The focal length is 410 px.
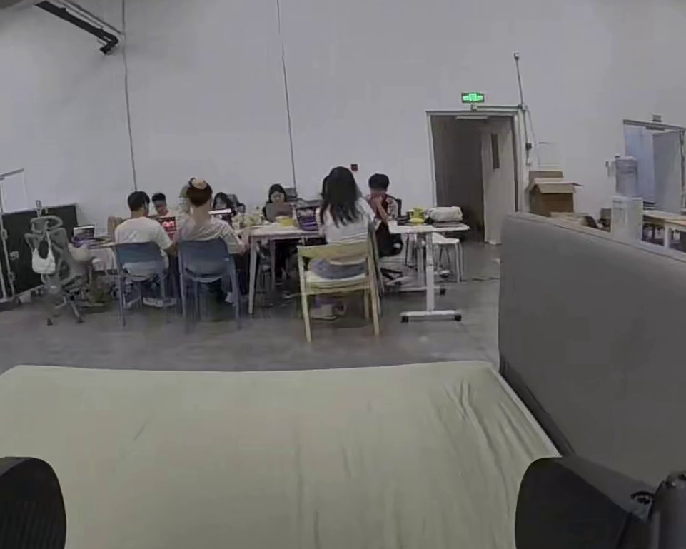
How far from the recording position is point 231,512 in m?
0.716

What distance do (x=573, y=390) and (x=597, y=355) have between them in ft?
0.449

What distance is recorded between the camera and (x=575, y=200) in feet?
19.807

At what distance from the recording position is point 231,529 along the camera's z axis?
0.670 meters

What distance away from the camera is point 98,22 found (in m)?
4.570

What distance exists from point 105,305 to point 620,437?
490.7cm

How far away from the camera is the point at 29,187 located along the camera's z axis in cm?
573.3

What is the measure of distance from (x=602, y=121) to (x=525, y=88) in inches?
61.32

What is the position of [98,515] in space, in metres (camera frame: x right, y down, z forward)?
(-0.503, 0.522, 0.656)

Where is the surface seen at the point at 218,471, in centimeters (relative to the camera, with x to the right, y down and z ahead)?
(-28.2, 46.5, 84.9)

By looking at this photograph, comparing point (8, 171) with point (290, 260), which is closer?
point (290, 260)

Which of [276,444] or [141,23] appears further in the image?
[141,23]

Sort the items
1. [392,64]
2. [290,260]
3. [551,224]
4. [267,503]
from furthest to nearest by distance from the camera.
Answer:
[392,64] → [290,260] → [551,224] → [267,503]

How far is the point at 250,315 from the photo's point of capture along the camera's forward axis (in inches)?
145.41

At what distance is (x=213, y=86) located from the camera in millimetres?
5531

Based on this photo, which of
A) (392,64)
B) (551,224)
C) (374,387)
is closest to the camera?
(551,224)

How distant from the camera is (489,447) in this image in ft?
2.933

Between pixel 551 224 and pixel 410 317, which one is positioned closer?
pixel 551 224

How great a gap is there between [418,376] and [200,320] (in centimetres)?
279.6

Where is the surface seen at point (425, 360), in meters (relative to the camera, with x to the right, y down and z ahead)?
(0.545, 0.552, 2.584)

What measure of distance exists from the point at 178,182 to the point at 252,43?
8.059ft

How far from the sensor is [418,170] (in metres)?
5.894

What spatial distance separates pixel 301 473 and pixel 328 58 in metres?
5.918
